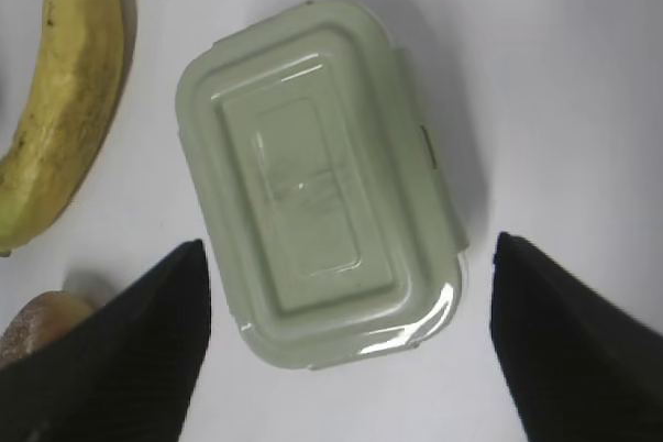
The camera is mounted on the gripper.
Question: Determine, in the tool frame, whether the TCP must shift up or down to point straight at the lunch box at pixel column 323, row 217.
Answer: down

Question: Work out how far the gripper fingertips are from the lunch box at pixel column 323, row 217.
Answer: approx. 92 millimetres

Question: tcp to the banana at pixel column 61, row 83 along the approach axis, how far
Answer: approx. 175 millimetres

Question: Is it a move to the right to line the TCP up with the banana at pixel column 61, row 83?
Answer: nope

